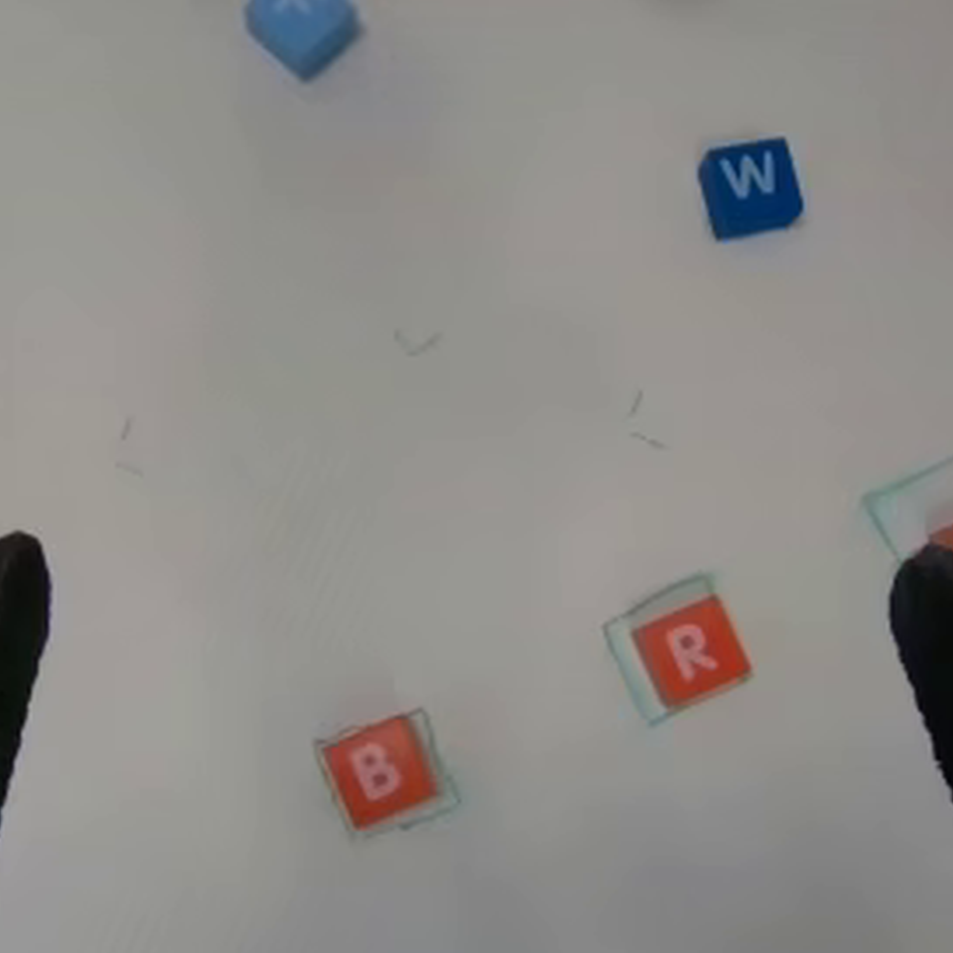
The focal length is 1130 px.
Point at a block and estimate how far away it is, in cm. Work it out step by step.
Position in the image: (748, 172)
Edges: (706, 197), (795, 178)
Apparent size = √((795 − 706)² + (197 − 178)²) = 91 px
True size ≈ 3.3 cm
Depth = focal length × true size ÷ apparent size = 1130 × 3.3 ÷ 91 = 41.0 cm
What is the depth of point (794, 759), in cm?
39.5
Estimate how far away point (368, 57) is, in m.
0.427
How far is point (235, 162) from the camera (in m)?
0.419
